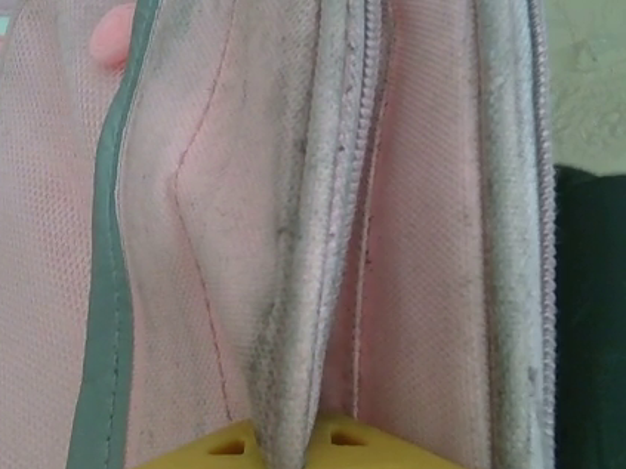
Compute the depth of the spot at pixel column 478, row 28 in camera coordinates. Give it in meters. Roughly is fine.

It's about 0.09 m away.

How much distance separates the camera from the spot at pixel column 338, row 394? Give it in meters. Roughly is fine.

I'd say 0.09 m.

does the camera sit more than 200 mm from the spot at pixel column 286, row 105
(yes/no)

No.

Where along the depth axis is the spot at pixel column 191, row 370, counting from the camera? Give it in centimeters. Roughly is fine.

It's roughly 11 cm from the lens.

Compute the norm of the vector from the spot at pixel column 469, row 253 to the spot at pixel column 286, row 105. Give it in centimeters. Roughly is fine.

About 4 cm, straight-line.

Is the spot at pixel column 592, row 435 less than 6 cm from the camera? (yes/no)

No.

